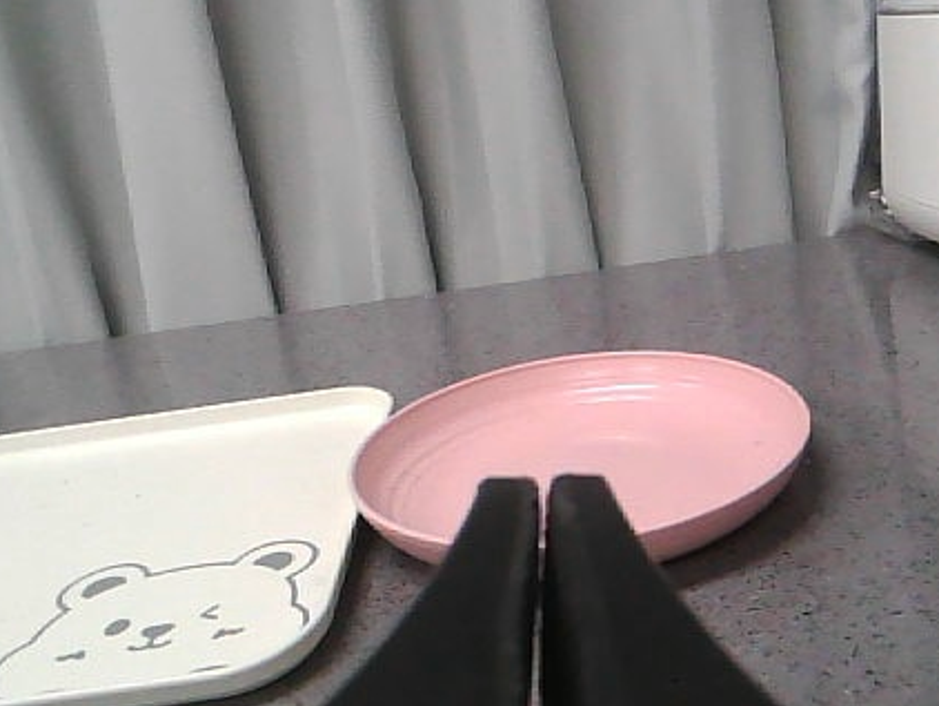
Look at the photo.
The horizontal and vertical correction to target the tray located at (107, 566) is 181 mm to the left and 210 mm down.
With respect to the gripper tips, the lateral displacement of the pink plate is 72 mm to the right.
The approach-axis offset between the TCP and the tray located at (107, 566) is 294 mm.
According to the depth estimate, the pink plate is 498 mm from the camera.
